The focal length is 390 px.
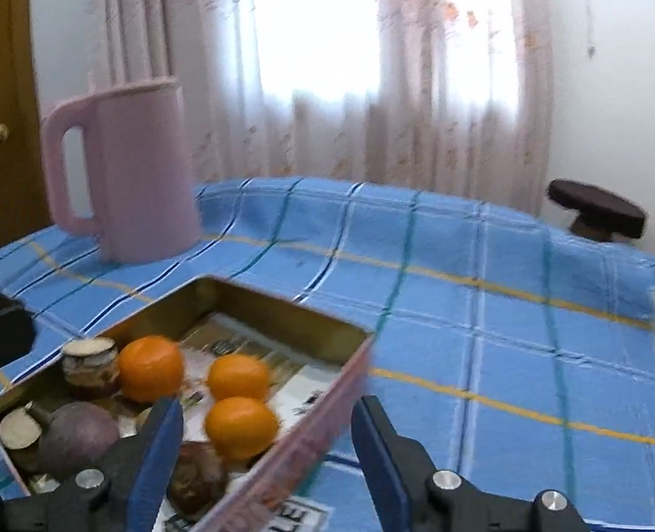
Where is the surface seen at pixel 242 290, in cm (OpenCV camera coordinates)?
(-6.2, 1.8, 27.7)

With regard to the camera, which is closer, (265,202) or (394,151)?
(265,202)

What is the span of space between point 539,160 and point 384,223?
215.5 cm

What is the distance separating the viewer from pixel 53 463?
133 millimetres

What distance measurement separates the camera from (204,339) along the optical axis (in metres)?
0.28

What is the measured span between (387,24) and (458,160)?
0.71m

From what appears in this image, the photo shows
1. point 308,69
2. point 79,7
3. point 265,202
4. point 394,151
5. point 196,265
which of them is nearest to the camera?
point 196,265

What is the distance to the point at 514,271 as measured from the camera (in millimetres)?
361

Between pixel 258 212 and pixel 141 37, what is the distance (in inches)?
27.45

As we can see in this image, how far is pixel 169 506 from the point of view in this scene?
155mm

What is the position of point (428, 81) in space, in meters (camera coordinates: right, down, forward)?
(0.430, -0.744, 1.396)

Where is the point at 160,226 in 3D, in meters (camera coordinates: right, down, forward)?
(-0.191, -0.049, 0.417)

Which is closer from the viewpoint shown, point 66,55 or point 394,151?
point 66,55

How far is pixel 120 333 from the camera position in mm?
227

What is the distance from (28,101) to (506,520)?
119.2cm

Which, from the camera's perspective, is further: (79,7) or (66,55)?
(66,55)

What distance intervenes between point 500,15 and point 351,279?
2010mm

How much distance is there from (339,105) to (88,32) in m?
0.82

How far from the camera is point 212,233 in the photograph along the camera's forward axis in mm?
487

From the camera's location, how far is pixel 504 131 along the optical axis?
1828 millimetres

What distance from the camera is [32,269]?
37.5 centimetres

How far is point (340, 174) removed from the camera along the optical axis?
133.5 centimetres

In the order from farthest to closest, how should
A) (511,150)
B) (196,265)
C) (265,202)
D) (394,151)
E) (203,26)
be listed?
1. (511,150)
2. (394,151)
3. (203,26)
4. (265,202)
5. (196,265)
